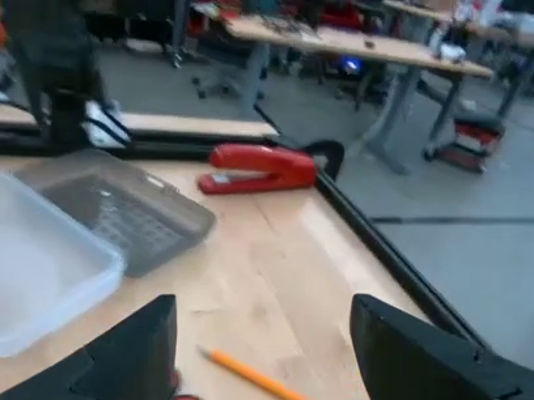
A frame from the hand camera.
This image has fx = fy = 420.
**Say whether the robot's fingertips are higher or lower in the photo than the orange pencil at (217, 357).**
In the photo, the robot's fingertips appear higher than the orange pencil at (217, 357).

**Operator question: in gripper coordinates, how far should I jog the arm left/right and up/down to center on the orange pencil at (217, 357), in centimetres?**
Move 1.4 cm left and 16.2 cm down.

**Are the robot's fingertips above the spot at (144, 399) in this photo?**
Yes.

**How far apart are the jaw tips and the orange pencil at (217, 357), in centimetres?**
Distance is 25.8 cm.

